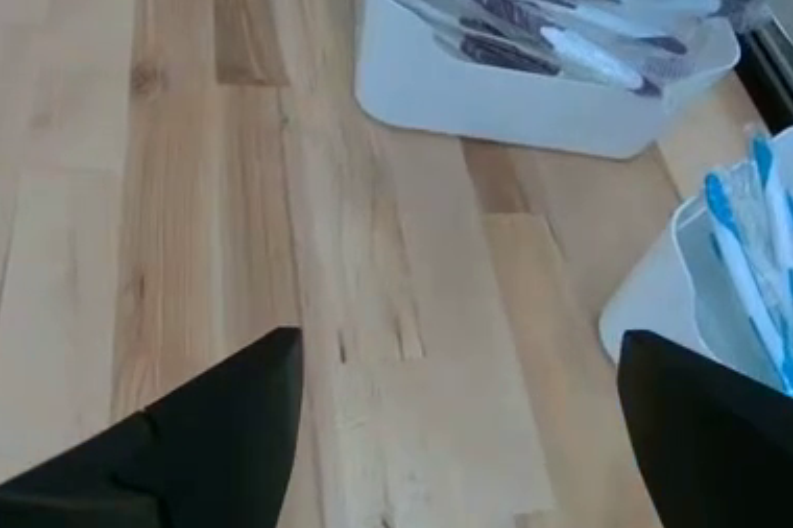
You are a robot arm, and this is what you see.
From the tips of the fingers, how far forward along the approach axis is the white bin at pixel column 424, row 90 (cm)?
Roughly 25.8 cm.
